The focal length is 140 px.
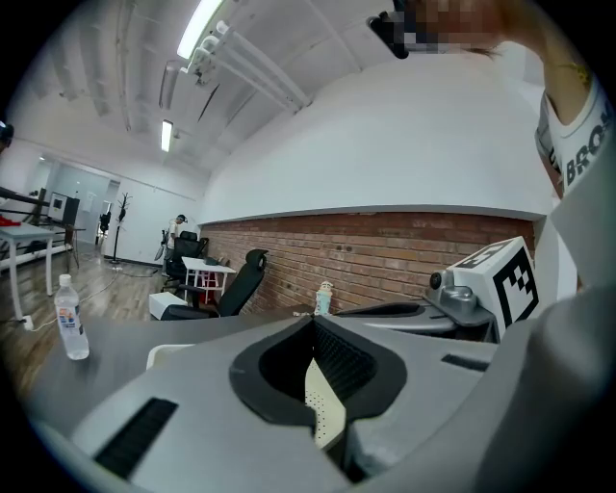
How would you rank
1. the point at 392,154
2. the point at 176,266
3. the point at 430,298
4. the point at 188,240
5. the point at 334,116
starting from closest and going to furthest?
1. the point at 430,298
2. the point at 392,154
3. the point at 334,116
4. the point at 176,266
5. the point at 188,240

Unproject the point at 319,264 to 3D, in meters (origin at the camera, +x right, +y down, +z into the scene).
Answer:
(0.074, 0.140, 1.028)

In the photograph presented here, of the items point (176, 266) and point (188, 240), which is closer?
point (176, 266)

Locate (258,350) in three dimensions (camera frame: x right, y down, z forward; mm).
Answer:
(-26, 55, 63)

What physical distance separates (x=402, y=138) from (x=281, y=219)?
3.794 ft

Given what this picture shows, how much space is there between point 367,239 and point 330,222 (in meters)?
0.295

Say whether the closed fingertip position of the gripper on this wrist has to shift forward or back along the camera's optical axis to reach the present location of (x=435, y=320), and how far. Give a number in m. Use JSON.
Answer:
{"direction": "back", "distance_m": 0.020}

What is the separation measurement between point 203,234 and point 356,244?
402.2 centimetres

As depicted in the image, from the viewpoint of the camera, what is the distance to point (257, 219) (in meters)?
1.661

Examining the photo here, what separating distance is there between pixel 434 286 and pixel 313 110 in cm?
185.9

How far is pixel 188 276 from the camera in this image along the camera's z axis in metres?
1.859

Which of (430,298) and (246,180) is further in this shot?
(246,180)

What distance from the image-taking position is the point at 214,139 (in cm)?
241.1

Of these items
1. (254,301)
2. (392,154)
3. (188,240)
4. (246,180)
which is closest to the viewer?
(392,154)

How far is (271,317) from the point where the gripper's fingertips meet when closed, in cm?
72.6

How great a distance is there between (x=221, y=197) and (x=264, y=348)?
117.48 inches

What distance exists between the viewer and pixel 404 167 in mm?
635

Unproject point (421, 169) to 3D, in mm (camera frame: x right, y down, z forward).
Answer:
(569, -380, 580)

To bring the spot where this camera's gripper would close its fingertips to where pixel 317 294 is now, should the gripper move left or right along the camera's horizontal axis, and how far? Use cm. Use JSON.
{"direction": "right", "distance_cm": 4.3}

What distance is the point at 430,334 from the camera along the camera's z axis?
82 mm

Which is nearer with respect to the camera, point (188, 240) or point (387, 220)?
point (387, 220)

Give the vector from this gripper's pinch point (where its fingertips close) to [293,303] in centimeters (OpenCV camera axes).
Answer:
(-13.2, 41.9, 99.9)

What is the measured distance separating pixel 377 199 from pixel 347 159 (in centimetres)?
38.0

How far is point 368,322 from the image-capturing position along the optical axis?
0.111m

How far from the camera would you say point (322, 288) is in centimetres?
84.4

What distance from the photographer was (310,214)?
1077 millimetres

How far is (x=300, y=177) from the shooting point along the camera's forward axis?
1116mm
